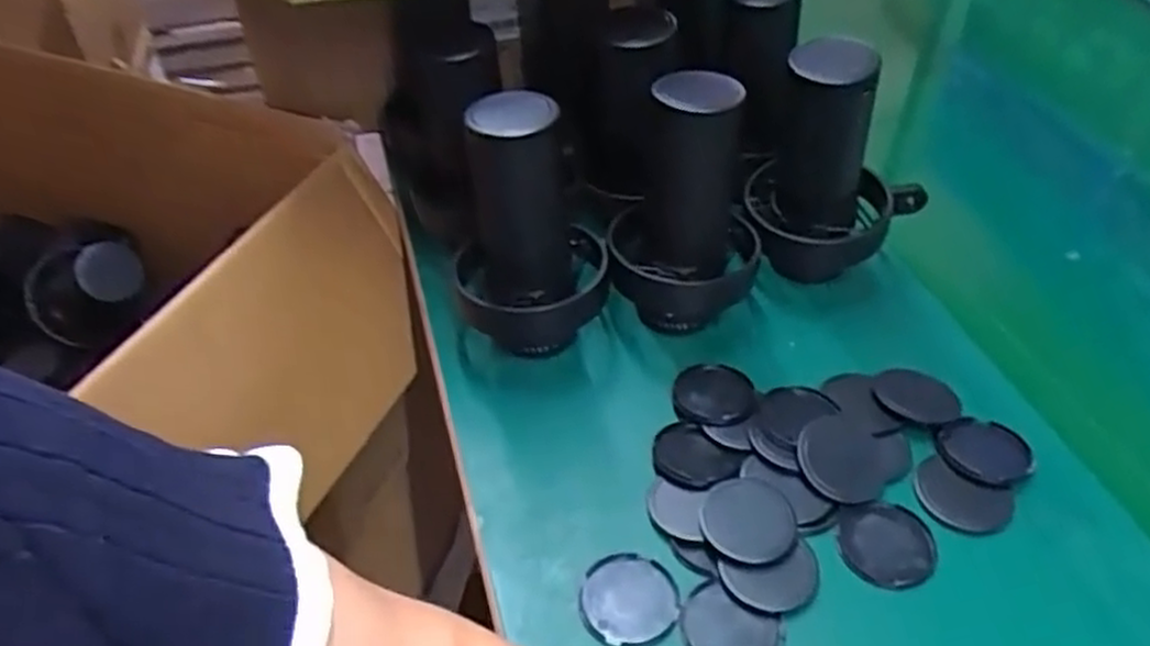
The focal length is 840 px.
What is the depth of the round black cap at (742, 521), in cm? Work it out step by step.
Endpoints: (699, 521), (796, 521)
True size ≈ 5.1 cm
Size in pixels = 796 - 699 = 97 px
Distance = focal length × true size / size in pixels = 840 × 5.1 / 97 = 44.2 cm
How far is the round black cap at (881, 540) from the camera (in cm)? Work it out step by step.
Endpoints: (838, 546), (936, 546)
True size ≈ 5.2 cm
Size in pixels = 936 - 838 = 98 px
Distance = focal length × true size / size in pixels = 840 × 5.2 / 98 = 44.6 cm
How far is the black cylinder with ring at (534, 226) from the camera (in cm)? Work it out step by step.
Endpoints: (532, 91), (530, 356)
True size ≈ 16.0 cm
Size in pixels = √((532 - 530)² + (356 - 91)²) = 265 px
Distance = focal length × true size / size in pixels = 840 × 16.0 / 265 = 50.7 cm
